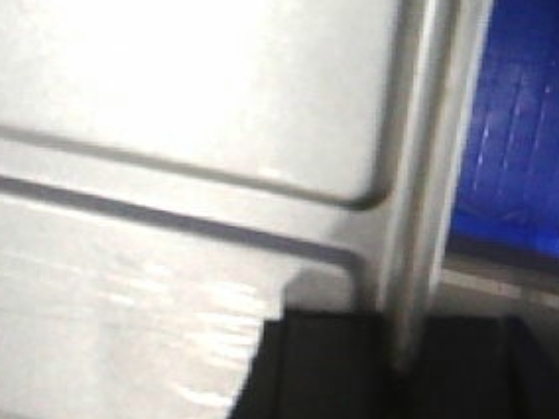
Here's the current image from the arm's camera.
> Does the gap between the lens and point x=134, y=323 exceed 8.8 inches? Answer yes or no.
no
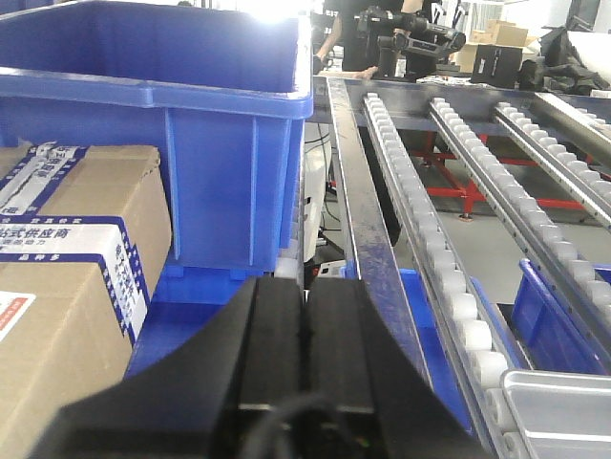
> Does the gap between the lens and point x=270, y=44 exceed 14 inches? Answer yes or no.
yes
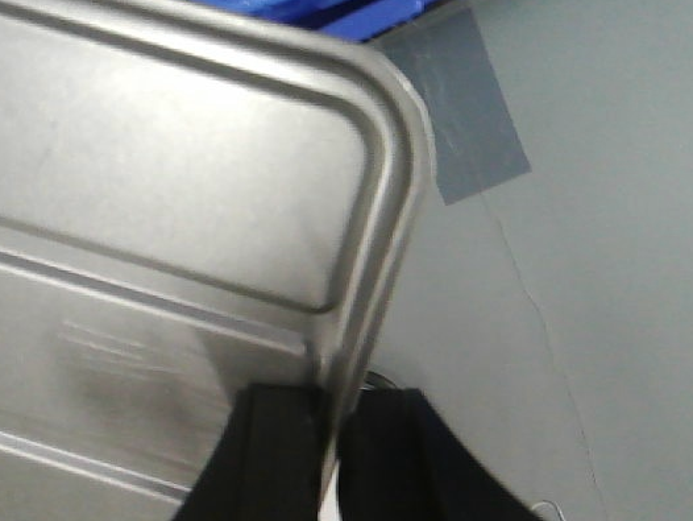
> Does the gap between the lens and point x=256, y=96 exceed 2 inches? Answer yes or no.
yes
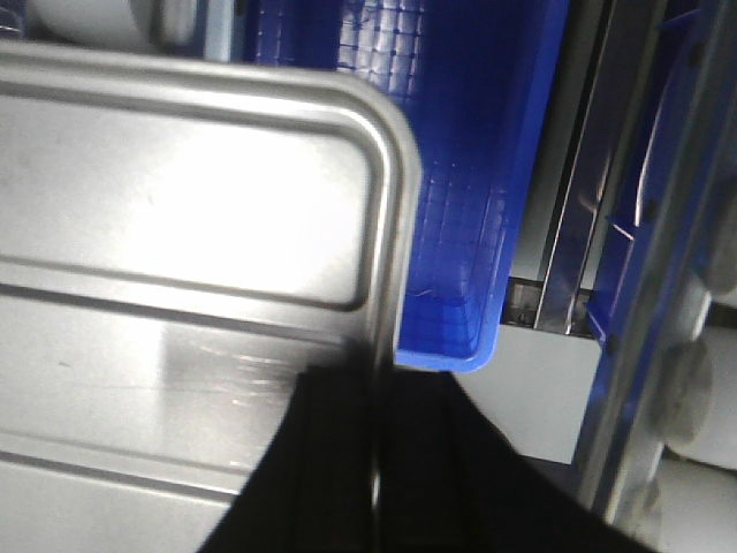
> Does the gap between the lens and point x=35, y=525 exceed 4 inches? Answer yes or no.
yes
